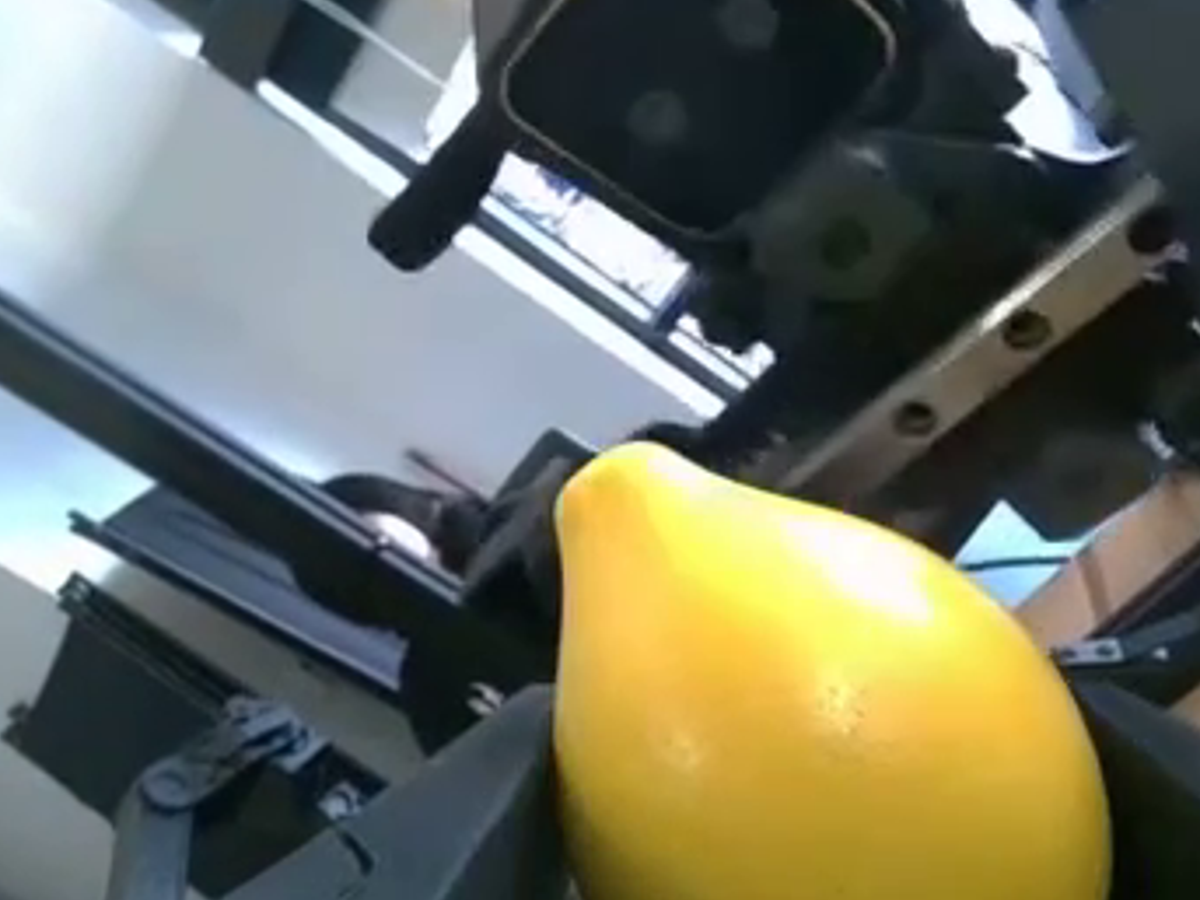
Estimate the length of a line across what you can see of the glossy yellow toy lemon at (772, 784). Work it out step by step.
Real size ≈ 4.2 cm
Endpoints: (561, 784), (1100, 784)
Size in the image = 1100 − 561 = 539 px
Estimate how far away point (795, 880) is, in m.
0.079
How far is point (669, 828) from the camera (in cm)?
8.2
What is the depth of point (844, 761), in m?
0.080
